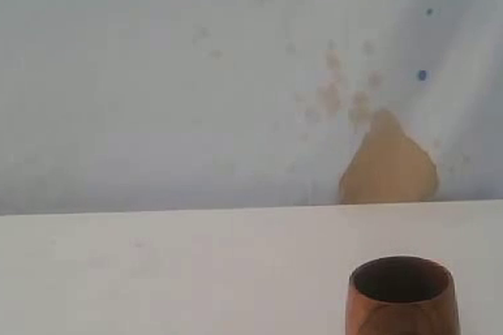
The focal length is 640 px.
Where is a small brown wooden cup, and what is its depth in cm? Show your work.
Location: (403, 323)
Edges: (345, 328), (459, 328)
Size in pixels = 459 - 345 = 114 px
True size ≈ 7.1 cm
Depth = focal length × true size / size in pixels = 640 × 7.1 / 114 = 39.9 cm
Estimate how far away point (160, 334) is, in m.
0.525
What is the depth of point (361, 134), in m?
0.744
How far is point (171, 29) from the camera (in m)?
0.719
